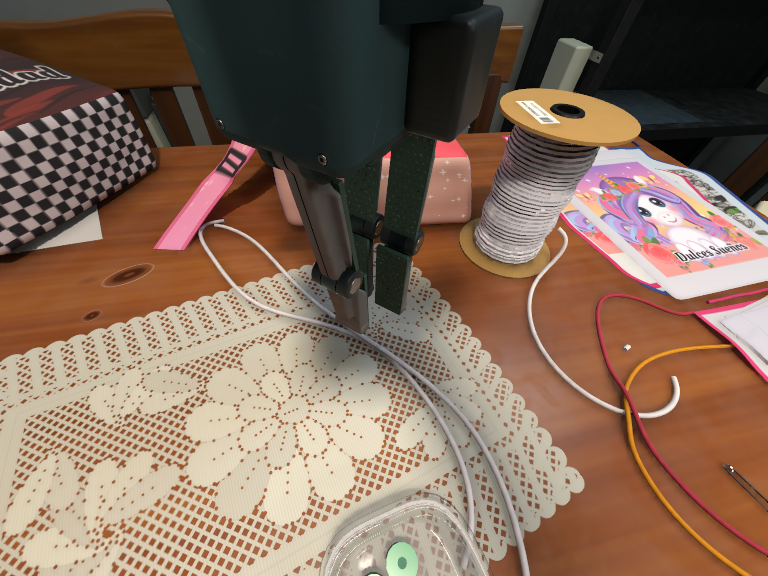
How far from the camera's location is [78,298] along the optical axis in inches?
12.81

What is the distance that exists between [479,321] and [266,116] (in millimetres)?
290

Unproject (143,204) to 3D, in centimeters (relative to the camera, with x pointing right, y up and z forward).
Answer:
(-34.9, 12.1, 43.3)

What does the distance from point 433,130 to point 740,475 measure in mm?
369

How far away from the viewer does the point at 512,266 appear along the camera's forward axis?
15.11 inches

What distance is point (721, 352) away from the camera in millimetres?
320

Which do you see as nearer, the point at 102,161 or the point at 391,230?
the point at 391,230

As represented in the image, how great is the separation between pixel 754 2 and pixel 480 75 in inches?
88.00

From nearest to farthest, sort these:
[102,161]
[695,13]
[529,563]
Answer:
[529,563], [102,161], [695,13]

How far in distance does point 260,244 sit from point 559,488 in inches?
15.76

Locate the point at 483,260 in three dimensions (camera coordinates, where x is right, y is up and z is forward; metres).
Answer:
(0.129, 0.036, 0.388)

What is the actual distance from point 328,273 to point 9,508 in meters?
0.285

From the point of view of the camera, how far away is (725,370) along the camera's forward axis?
1.006ft

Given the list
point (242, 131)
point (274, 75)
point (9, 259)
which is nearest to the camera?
point (274, 75)

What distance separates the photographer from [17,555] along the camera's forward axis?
19.6 centimetres

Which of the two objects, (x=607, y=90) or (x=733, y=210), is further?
(x=607, y=90)

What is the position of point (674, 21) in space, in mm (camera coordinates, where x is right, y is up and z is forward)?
(1227, 1125, 1262)

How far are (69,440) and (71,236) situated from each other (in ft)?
0.920

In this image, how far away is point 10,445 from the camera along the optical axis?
0.770 ft

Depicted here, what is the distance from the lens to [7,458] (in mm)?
229

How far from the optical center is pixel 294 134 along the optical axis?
0.096 m

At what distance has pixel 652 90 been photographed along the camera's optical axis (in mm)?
1461

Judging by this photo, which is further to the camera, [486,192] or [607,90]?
[607,90]
